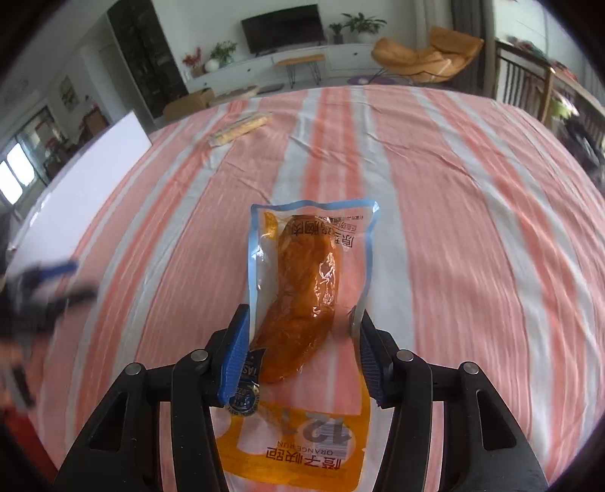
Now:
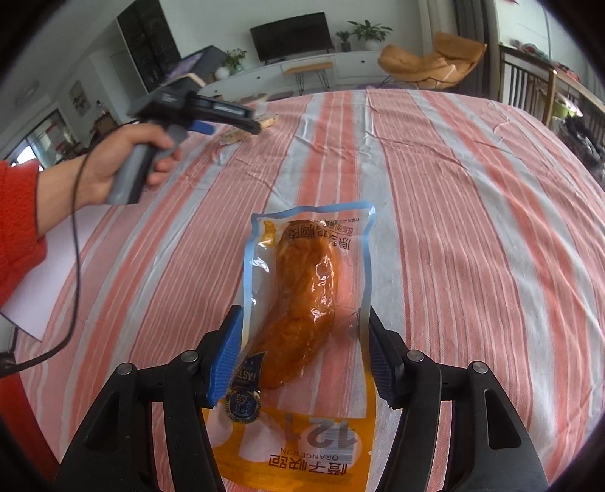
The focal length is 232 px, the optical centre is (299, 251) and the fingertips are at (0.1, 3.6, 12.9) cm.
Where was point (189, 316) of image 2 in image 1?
[194, 316]
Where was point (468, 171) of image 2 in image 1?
[477, 183]
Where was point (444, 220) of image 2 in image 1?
[452, 238]
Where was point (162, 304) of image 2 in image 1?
[163, 309]
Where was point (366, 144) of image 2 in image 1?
[369, 149]
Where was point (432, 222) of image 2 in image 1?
[439, 240]
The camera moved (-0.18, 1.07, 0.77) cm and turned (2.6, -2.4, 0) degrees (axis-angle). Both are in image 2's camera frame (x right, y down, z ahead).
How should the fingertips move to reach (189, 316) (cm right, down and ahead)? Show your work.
In image 1: (194, 316)
Lens distortion: too large to triangulate
Estimated depth ≈ 14.5 cm
Right of the camera ≈ -7.8 cm
Down from the camera ≈ 4.5 cm
Offset = (right, down, depth) - fingertips = (-7.8, 4.5, 14.5) - (0.1, 3.6, 12.9) = (-7.9, 0.9, 1.6) cm
Between the fingers? no
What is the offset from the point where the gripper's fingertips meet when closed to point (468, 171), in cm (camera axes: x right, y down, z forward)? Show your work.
In image 1: (477, 183)
Lens distortion: too large to triangulate
Estimated depth ≈ 16.8 cm
Right of the camera ≈ 16.0 cm
Down from the camera ≈ -7.6 cm
Offset = (right, down, depth) - fingertips = (16.0, -7.6, 16.8) - (0.1, 3.6, 12.9) = (15.9, -11.2, 3.9) cm
Between the fingers? no
